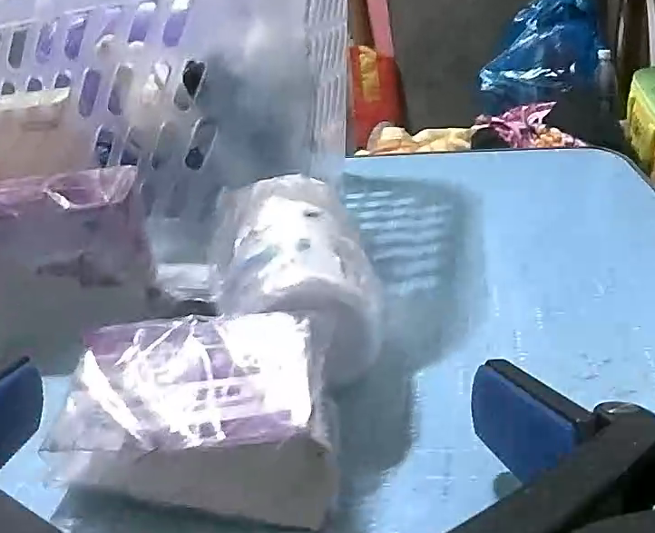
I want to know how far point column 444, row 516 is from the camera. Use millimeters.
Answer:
Approximately 147mm.
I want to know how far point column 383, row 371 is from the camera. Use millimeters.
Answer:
Approximately 207mm.
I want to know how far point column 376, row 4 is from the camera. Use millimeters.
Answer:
Approximately 2653mm.
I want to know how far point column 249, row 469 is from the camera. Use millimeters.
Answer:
Approximately 138mm.
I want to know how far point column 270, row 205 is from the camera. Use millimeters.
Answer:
Approximately 209mm.
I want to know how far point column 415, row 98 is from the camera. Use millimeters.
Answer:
Approximately 2733mm.
